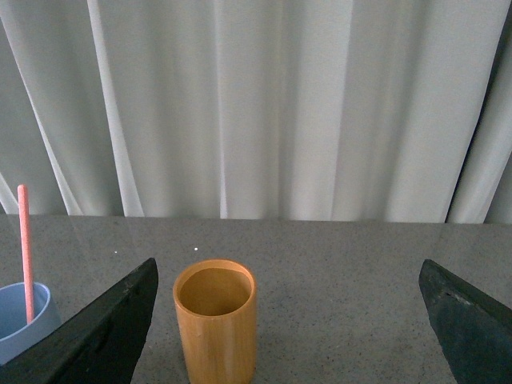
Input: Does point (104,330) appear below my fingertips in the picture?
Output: yes
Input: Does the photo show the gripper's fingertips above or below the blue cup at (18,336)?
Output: above
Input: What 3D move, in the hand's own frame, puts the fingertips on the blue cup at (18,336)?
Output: left by 232 mm / down by 193 mm / forward by 114 mm
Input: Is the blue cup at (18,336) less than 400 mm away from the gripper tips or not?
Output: yes
